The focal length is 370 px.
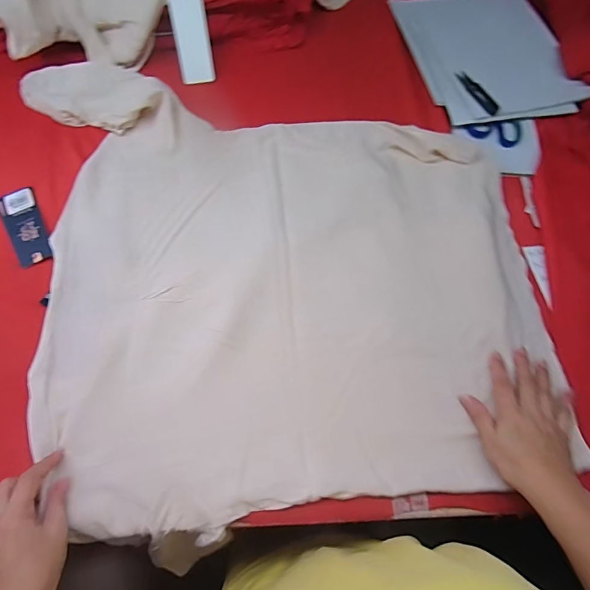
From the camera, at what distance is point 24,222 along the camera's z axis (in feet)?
1.525

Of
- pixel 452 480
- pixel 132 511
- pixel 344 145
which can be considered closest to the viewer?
pixel 132 511

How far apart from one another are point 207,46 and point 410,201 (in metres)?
0.384

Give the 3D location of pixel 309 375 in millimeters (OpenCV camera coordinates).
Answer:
(16, 97, 445)

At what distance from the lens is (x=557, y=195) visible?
21.68 inches

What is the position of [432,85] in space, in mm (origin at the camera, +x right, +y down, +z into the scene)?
(216, -331, 608)

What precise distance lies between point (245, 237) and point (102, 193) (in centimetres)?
20.0

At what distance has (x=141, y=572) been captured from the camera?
1.757ft

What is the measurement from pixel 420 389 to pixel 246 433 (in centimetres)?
21.4

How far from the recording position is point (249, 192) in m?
0.518

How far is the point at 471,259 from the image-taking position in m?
0.501

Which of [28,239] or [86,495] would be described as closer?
[86,495]

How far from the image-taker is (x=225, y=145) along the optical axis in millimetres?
536

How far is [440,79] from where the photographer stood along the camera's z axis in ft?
2.006

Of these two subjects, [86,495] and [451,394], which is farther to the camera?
[451,394]

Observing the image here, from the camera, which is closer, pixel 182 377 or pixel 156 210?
pixel 182 377

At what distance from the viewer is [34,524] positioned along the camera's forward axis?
315 mm

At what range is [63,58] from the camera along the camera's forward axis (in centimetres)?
54.6

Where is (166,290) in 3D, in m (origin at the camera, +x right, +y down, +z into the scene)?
(-0.164, -0.006, 0.457)

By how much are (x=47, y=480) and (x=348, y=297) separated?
39.1 centimetres

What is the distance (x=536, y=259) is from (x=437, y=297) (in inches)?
6.02

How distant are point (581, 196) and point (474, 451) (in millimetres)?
396

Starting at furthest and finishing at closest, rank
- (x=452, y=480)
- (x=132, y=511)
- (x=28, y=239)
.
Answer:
(x=28, y=239) > (x=452, y=480) > (x=132, y=511)
